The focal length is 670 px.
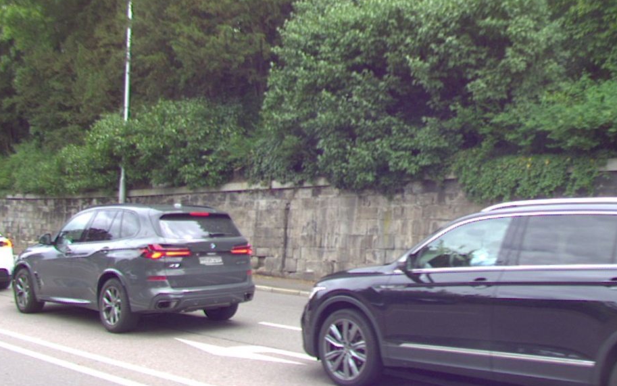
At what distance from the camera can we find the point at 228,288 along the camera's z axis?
946 cm

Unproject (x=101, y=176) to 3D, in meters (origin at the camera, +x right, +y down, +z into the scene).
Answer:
(-7.11, -0.56, 23.99)

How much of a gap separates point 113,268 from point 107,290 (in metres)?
0.37

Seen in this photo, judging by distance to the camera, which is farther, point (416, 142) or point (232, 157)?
point (232, 157)

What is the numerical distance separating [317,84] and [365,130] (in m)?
1.66

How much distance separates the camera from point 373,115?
14.0m

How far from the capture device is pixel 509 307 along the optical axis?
16.1 ft

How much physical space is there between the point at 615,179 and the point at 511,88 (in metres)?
2.50

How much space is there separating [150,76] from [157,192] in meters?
5.87

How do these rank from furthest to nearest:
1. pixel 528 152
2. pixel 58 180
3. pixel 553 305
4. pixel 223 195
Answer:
pixel 58 180 > pixel 223 195 > pixel 528 152 > pixel 553 305

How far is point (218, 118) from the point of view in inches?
752

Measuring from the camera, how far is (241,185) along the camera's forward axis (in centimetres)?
1829

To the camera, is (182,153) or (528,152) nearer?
(528,152)

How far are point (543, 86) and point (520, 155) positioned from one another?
5.29 feet

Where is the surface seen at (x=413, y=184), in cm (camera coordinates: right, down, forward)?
(220, -17, 1393)

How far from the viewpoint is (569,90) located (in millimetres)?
12034

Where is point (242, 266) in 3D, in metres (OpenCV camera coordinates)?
(-0.92, 1.01, 9.72)

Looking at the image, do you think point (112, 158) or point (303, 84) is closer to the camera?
point (303, 84)

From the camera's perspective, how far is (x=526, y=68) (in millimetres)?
11959

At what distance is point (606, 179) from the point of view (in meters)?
11.1

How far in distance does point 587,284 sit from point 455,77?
8.82 meters

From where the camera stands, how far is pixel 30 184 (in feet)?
88.9

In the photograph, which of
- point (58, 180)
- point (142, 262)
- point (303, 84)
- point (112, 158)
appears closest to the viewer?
point (142, 262)
